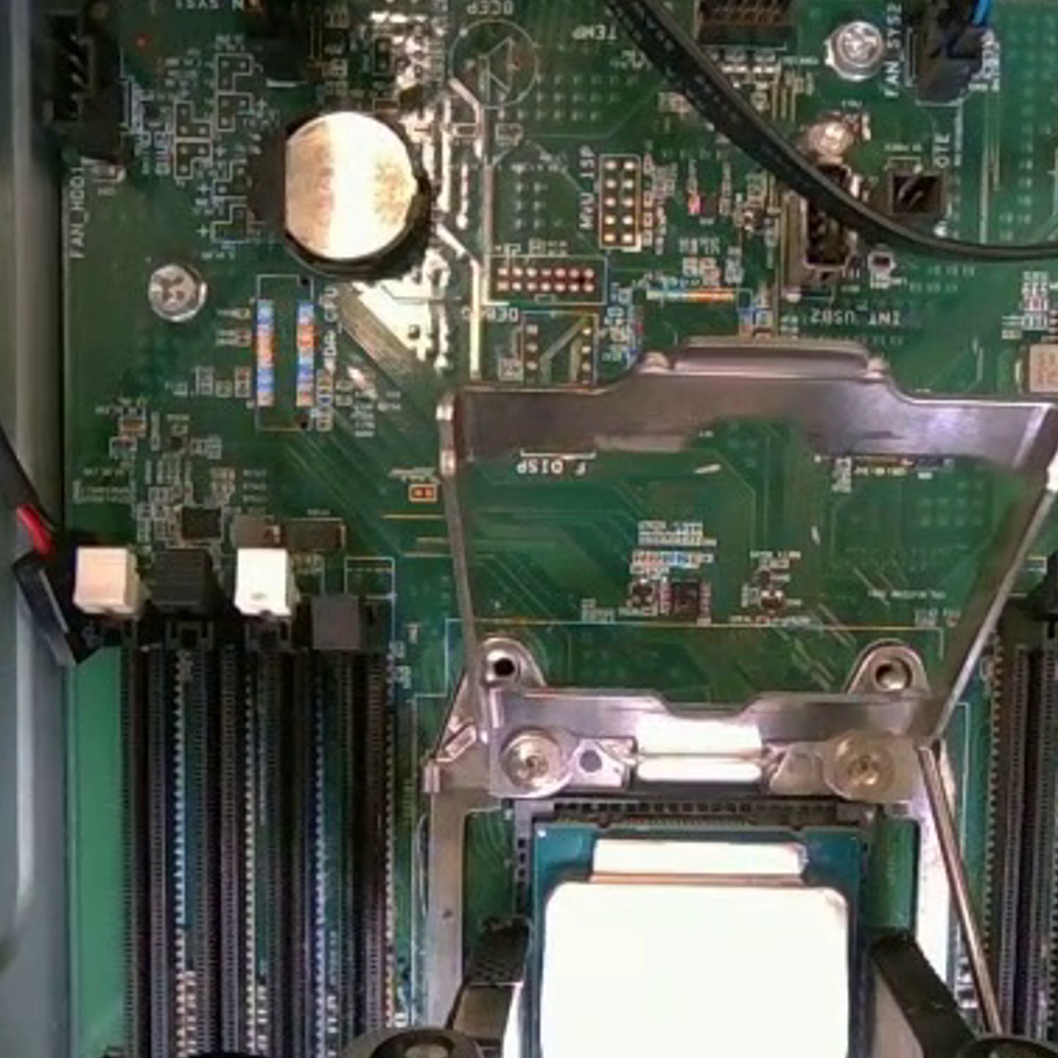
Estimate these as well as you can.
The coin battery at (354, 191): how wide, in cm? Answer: 2.0 cm
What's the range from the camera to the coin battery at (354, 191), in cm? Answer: 15.0 cm
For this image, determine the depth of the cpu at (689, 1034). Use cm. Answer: 15.3 cm
